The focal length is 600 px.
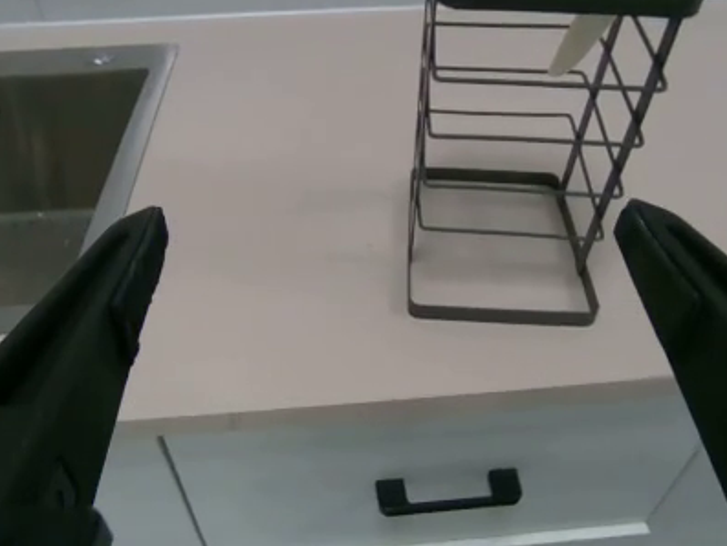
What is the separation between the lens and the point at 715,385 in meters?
0.096

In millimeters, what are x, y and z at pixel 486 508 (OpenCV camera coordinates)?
(98, 187, 480)

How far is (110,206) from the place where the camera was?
460 mm

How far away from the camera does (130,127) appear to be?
0.549 metres

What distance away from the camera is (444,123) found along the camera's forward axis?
22.44 inches

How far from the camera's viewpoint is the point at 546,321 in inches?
14.89

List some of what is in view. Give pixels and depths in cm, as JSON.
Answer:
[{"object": "drawer handle", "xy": [449, 493], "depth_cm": 45.4}]

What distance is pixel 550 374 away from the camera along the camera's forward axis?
354 millimetres

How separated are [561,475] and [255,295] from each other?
0.265 m

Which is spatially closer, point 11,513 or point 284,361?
point 11,513

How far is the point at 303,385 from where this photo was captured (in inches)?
13.57

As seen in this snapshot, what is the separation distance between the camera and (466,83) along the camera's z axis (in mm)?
629

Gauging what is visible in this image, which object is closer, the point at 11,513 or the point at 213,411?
the point at 11,513

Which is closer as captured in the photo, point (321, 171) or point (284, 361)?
point (284, 361)

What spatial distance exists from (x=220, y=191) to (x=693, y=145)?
0.423 metres

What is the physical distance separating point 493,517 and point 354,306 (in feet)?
0.764

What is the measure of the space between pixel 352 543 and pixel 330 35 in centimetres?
54.9

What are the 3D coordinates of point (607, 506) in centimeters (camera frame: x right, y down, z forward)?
(20.2, 19.4, 50.1)
